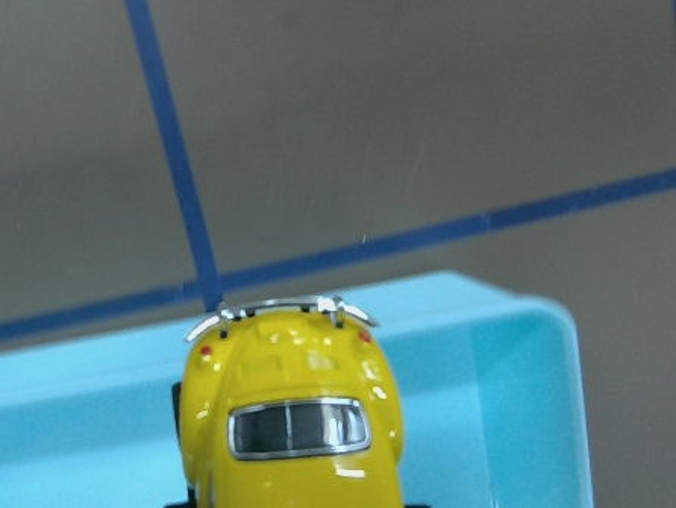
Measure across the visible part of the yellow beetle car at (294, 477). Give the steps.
Physical span ≈ 4.2 cm
Endpoints: (187, 480), (396, 475)
Span in pixels = √((396 - 187)² + (480 - 475)²) = 209 px
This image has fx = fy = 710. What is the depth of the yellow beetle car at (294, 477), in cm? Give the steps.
Depth = focal length · physical span / span in pixels = 710 · 4.2 / 209 = 14.3 cm
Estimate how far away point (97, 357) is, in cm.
31.3
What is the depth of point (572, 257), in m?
0.338
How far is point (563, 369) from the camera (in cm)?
25.1
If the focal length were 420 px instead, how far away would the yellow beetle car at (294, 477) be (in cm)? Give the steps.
Depth = focal length · physical span / span in pixels = 420 · 4.2 / 209 = 8.4 cm
